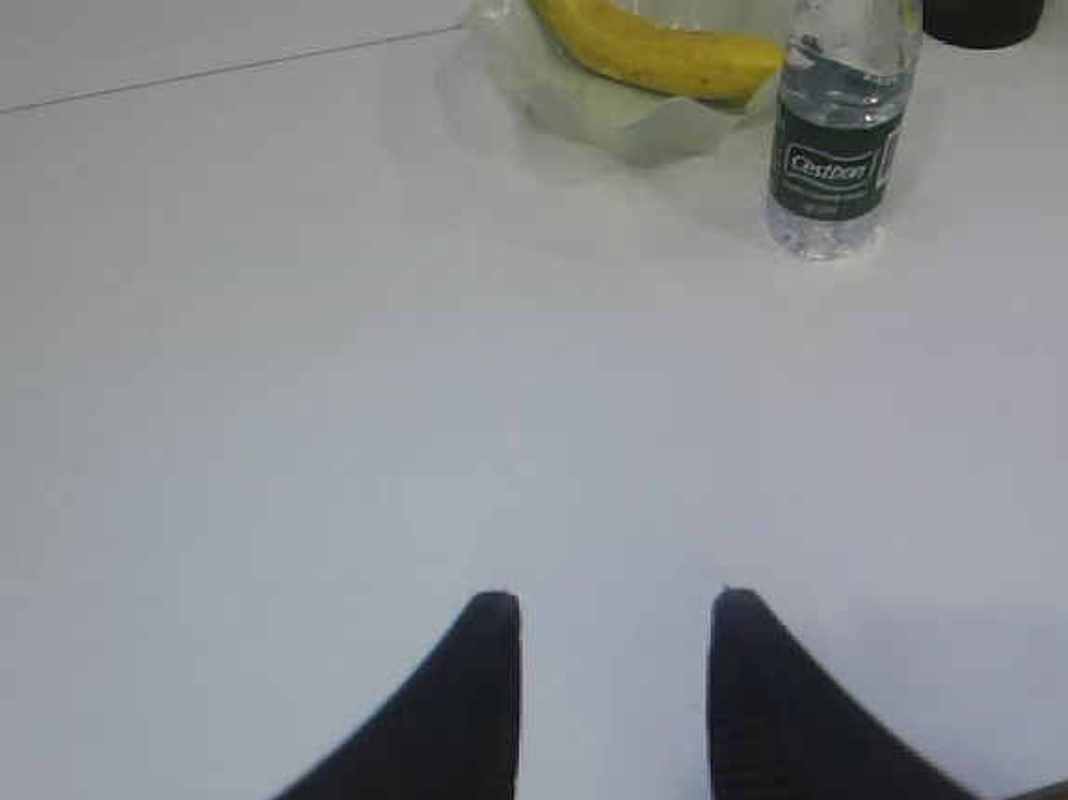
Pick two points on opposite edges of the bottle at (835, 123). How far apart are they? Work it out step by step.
Physical span ≈ 5.6 cm
Endpoints: (779, 114), (898, 135)
Span in the image = √((898 − 779)² + (135 − 114)²) = 121 px
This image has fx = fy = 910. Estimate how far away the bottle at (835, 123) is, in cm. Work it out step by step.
Depth = focal length × physical span / span in the image = 910 × 5.6 / 121 = 42.1 cm
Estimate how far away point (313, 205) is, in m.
0.538
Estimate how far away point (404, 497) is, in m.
0.404
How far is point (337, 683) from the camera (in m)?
0.353
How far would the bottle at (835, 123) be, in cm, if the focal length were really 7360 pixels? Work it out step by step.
Depth = focal length × physical span / span in the image = 7360 × 5.6 / 121 = 340.6 cm
